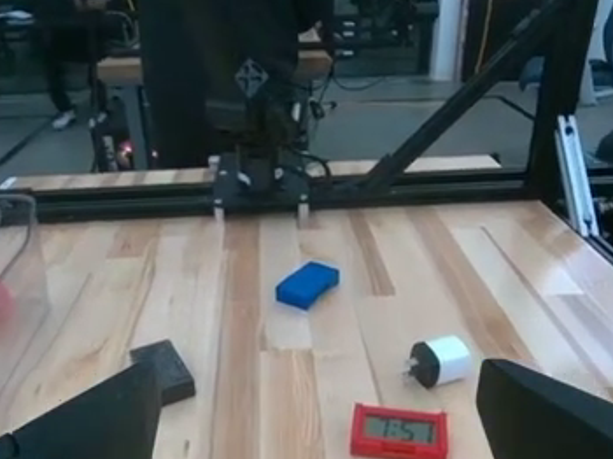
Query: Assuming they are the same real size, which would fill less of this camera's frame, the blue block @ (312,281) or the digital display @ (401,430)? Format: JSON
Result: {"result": "the blue block"}
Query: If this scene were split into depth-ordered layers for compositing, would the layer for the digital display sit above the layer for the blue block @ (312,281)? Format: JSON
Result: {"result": "yes"}
